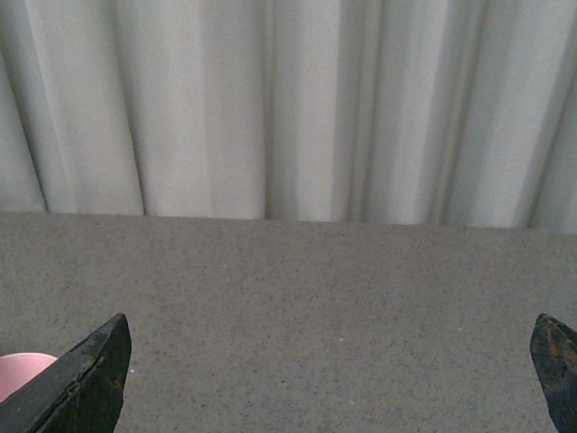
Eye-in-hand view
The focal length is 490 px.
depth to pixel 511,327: 51.7 cm
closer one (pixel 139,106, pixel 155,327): pixel 155,327
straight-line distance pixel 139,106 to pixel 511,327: 51.8 cm
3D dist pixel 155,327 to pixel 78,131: 28.9 cm
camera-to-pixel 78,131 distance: 62.8 cm
